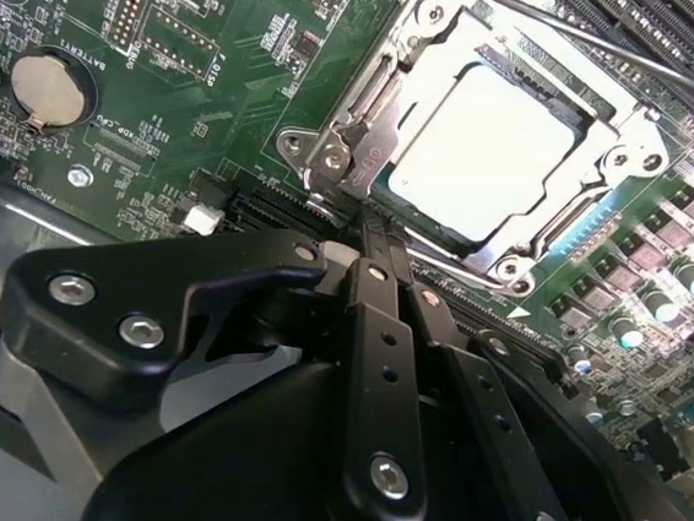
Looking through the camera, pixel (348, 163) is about 146 millimeters away.
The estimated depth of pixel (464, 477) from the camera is 77 millimeters.
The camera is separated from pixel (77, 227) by 161 millimeters.
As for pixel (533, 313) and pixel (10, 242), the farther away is pixel (533, 313).
